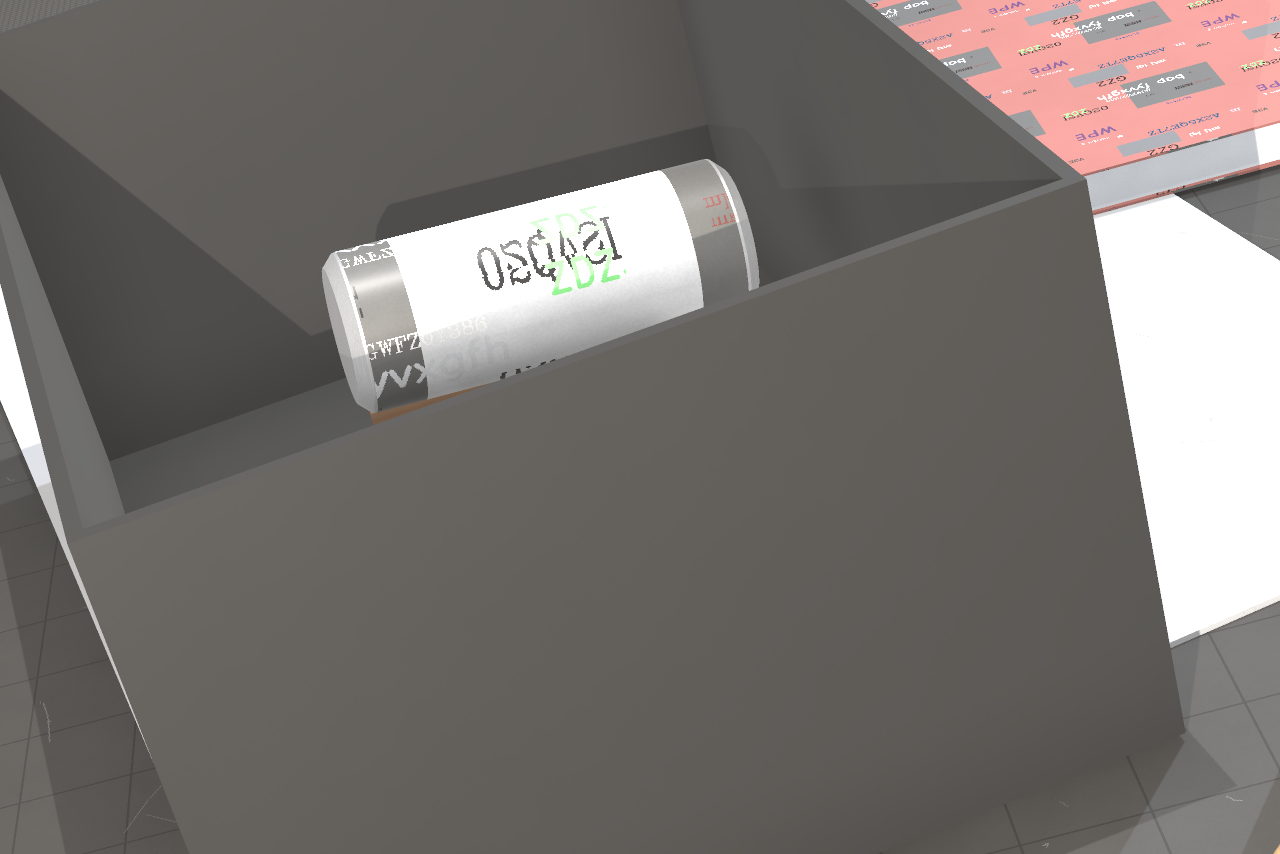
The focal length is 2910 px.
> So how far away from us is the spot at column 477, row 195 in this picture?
107.8 centimeters.
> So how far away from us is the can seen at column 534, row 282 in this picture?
91.5 centimeters.
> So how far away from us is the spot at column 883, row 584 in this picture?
74.4 centimeters.
